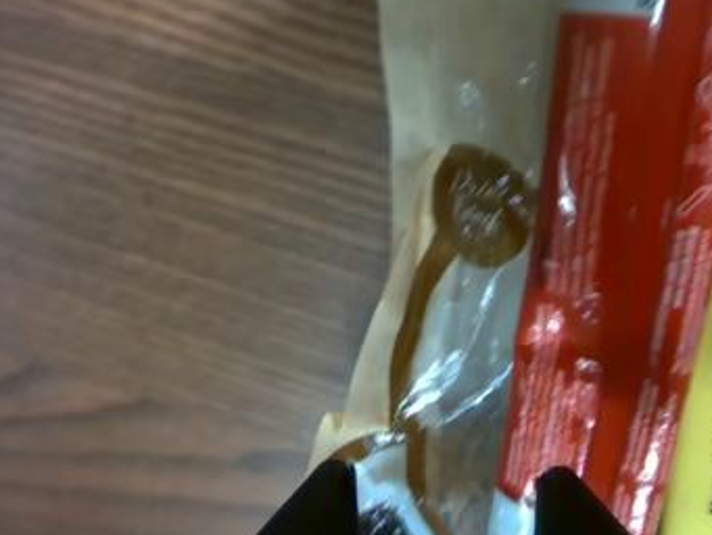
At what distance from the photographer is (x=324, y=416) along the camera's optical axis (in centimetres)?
17.3

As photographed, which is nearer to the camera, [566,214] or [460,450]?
[566,214]

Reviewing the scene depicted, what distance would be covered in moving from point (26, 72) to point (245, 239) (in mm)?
63

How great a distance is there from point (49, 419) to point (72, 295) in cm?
4.2

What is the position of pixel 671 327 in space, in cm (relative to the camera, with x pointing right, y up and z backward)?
(4.6, -0.9, -9.4)

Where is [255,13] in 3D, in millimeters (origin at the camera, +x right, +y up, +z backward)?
(-20, 52, -142)

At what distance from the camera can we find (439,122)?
0.135 metres

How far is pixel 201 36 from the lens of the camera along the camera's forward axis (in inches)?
5.83

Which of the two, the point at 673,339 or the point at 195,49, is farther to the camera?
the point at 195,49

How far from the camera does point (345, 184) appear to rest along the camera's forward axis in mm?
149

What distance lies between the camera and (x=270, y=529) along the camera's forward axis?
0.074 m

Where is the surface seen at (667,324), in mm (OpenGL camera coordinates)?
(46, -9, -95)

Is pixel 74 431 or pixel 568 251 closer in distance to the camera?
pixel 568 251

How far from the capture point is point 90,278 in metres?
0.181

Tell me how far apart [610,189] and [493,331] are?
0.133ft

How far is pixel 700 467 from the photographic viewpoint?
0.104 meters

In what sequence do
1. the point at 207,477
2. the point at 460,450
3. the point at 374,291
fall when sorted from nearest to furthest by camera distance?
1. the point at 460,450
2. the point at 374,291
3. the point at 207,477

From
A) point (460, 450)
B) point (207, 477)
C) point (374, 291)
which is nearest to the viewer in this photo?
point (460, 450)

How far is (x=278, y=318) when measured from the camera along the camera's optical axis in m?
0.167

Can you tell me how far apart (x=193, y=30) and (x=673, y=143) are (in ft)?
0.342

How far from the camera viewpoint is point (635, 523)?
107mm

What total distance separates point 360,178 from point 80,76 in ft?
0.224

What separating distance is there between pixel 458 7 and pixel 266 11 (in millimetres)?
40
